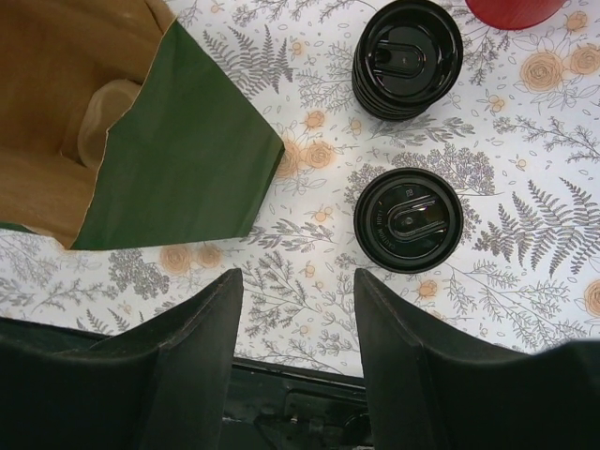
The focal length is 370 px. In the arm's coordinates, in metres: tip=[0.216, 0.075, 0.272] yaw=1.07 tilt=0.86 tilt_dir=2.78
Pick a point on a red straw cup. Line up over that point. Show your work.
Red straw cup: pixel (504, 14)
Spot straight below the gripper: (338, 240)
Error right in the image ≈ 0.161 m
Error up in the image ≈ 0.219 m
Image right, in the arm's axes = (cos(yaw), sin(yaw)) = (cos(1.07), sin(1.07)) = (0.480, 0.877)
Image up, in the arm's axes = (-sin(yaw), cos(yaw)) = (-0.877, 0.480)
Move = error right × image right + error up × image up = 0.161 × (0.480, 0.877) + 0.219 × (-0.877, 0.480) = (-0.115, 0.246) m
New position = tip + move = (0.216, 0.075) + (-0.115, 0.246) = (0.101, 0.321) m
Length of the move = √((-0.115)² + 0.246²) = 0.272 m
Lined up before moving (within 0.02 m)? 0.272 ≥ 0.02, so no
